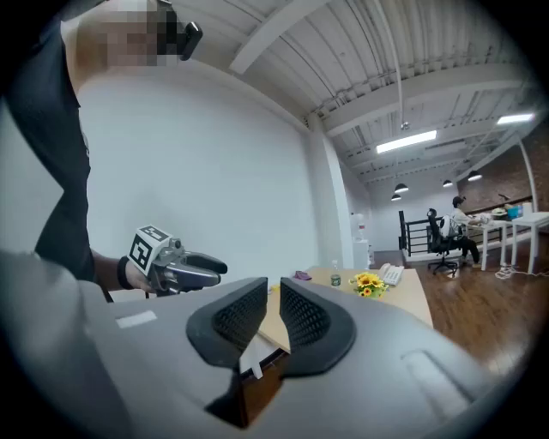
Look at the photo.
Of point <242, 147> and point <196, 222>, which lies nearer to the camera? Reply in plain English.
Should be point <196, 222>.
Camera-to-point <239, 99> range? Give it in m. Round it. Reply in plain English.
The camera is 1.0 m from point <239, 99>.
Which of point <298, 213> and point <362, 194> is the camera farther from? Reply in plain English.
Point <362, 194>, by depth.
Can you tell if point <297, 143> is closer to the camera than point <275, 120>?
No
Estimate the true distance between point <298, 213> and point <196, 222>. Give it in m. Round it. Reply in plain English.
I'd say 1.0 m.
